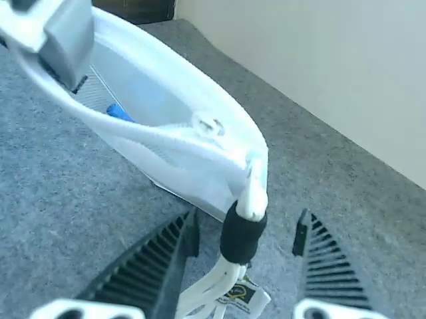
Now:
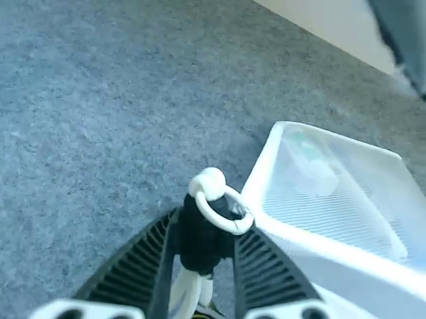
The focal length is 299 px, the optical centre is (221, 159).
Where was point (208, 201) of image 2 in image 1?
moved
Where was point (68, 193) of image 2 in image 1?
hidden
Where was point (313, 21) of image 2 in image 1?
[356, 133]
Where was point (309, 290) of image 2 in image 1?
on the gripper
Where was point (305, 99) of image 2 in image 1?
[349, 219]
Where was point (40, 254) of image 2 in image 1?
out of view
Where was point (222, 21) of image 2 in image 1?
[265, 125]
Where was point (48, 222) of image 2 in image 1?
out of view
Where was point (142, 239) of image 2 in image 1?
on the gripper
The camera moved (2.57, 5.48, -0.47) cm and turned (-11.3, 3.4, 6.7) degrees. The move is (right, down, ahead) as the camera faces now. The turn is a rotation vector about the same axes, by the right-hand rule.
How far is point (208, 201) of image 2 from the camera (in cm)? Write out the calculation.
Same point in image 1: it moved, so can't triangulate
Depth by eye ≈ 11.7 cm
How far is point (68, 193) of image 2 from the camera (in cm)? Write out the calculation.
Same point in image 1: hidden, so can't triangulate
Depth by eye ≈ 23.8 cm
